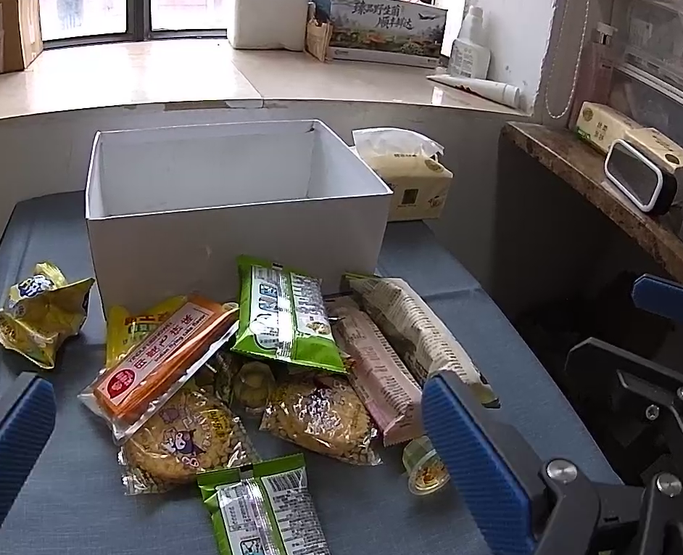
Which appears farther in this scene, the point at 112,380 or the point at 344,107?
the point at 344,107

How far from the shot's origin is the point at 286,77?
0.706m

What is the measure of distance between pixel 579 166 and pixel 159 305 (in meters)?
0.668

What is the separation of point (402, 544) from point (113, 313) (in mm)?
319

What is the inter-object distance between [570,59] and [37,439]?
0.961 m

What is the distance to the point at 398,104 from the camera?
0.677 m

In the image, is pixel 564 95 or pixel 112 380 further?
pixel 564 95

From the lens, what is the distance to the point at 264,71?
2.360 ft

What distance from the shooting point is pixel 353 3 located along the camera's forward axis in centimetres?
81.8

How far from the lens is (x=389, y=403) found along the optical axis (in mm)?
347

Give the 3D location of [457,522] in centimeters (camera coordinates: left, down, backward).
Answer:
(-10.0, 18.8, -30.3)

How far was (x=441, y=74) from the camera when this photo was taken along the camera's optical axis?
96.8 centimetres

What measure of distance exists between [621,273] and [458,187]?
0.839m

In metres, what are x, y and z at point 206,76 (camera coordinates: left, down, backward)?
(0.212, -0.331, -0.654)

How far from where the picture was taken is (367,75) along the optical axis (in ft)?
2.654

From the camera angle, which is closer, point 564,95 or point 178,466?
point 178,466

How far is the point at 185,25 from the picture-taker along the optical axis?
0.954 metres
